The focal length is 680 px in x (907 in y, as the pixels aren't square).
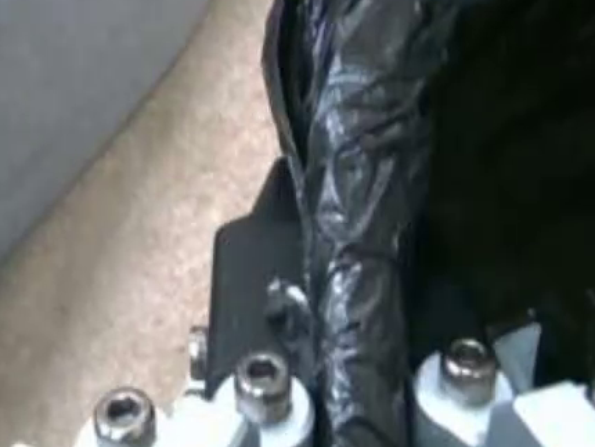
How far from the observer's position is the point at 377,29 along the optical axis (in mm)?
114

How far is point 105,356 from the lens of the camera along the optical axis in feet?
1.522

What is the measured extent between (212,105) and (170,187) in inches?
2.89

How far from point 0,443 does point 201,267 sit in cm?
16.6

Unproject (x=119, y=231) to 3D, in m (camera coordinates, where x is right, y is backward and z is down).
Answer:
(-0.140, -0.517, 0.005)

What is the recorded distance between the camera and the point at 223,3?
635 mm

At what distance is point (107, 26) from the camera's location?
1.690ft

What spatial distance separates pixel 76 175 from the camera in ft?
1.792

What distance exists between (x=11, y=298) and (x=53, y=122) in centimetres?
10.6

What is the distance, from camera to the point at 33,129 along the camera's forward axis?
0.490 meters

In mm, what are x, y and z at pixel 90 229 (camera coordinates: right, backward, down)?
(-165, -523, 3)

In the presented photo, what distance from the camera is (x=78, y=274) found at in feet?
1.652

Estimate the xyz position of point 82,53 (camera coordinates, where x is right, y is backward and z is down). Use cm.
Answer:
(-16.5, -50.2, -9.8)

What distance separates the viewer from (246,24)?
0.620 m

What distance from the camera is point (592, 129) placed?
197mm

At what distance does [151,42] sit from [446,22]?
0.483 meters
